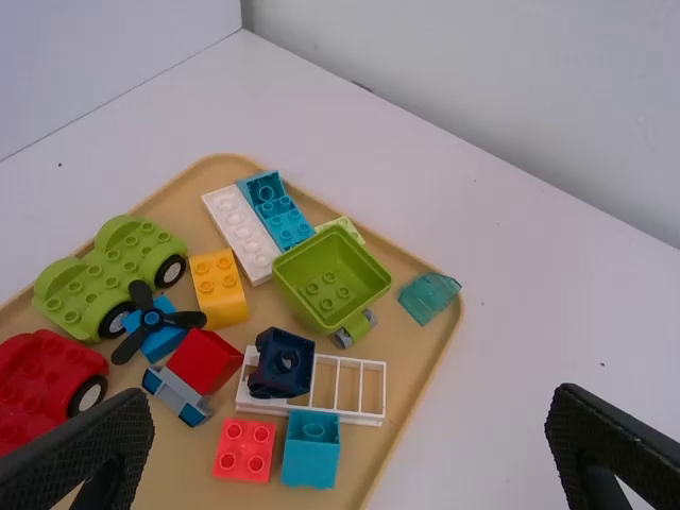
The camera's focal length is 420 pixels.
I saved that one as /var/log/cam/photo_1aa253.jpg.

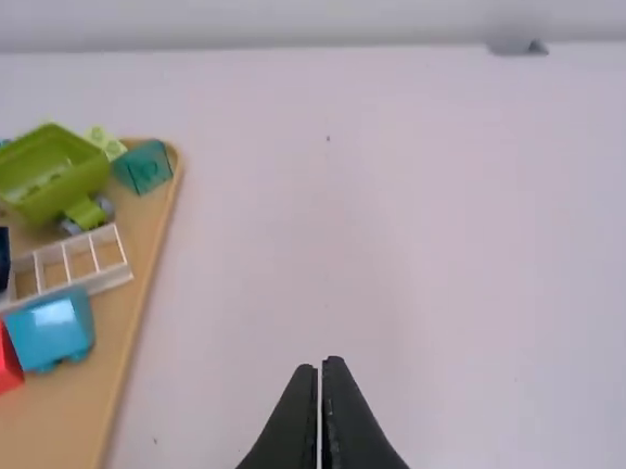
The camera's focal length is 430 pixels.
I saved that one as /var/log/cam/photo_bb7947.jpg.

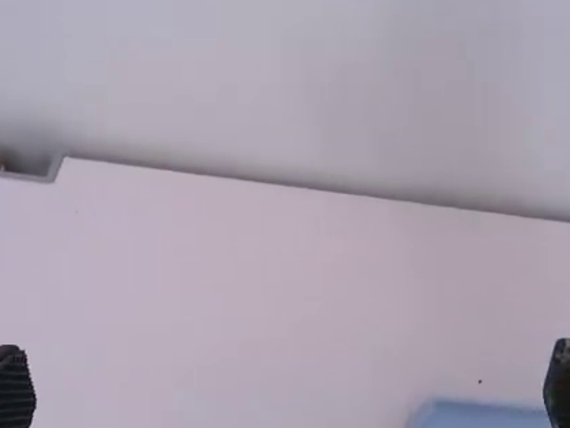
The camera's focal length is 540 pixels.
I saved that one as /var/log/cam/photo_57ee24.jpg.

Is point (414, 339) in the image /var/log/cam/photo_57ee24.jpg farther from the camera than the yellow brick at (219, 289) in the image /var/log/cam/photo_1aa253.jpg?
yes

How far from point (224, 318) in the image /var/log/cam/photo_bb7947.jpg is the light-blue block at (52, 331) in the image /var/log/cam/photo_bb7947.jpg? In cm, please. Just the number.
8.7

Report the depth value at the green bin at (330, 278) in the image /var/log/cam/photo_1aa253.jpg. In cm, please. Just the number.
31.3

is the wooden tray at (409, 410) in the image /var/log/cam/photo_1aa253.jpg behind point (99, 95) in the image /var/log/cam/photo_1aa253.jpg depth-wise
no

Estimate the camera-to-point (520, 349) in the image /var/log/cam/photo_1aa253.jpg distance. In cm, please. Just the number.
33.1

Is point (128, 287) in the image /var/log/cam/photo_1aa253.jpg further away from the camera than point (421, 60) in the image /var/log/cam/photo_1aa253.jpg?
no

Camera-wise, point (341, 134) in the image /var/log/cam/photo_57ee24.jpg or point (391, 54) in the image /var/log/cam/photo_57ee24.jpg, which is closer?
point (391, 54) in the image /var/log/cam/photo_57ee24.jpg

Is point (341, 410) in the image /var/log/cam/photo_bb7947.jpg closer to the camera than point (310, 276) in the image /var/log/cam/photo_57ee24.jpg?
yes

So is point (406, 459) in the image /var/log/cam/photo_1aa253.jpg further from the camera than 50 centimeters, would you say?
no

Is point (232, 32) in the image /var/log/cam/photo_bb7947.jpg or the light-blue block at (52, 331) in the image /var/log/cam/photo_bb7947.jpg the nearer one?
light-blue block at (52, 331) in the image /var/log/cam/photo_bb7947.jpg

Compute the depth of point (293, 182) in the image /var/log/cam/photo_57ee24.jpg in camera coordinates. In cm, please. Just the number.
53.7

